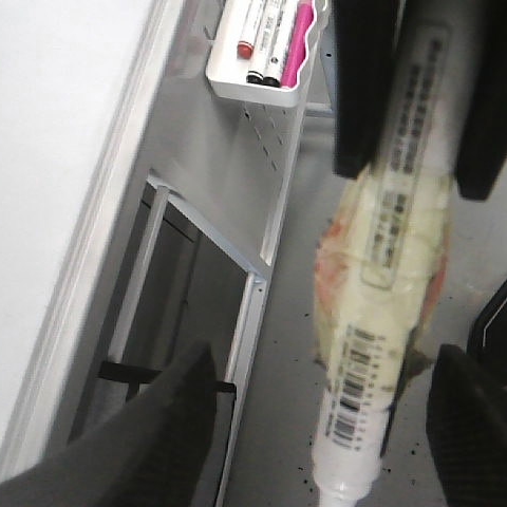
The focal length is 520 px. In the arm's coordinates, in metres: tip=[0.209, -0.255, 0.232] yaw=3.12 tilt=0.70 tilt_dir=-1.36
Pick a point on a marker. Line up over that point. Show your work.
Marker: at (249, 34)
Spot straight below the gripper: (322, 380)
Offset right in the image ≈ -0.118 m
Offset up in the image ≈ 0.318 m
Image right, in the arm's axes = (cos(yaw), sin(yaw)) = (cos(3.12), sin(3.12)) = (-1.000, 0.022)
Image up, in the arm's axes = (-sin(yaw), cos(yaw)) = (-0.022, -1.000)
Move = offset right * image right + offset up * image up = -0.118 * (-1.000, 0.022) + 0.318 * (-0.022, -1.000) = (0.111, -0.321) m
Target = tip + move = (0.209, -0.255) + (0.111, -0.321) = (0.320, -0.576) m
Distance to move = sqrt(0.111^2 + (-0.321)^2) = 0.340 m
Lined up already (within 0.02 m)? 0.340 >= 0.02, so no
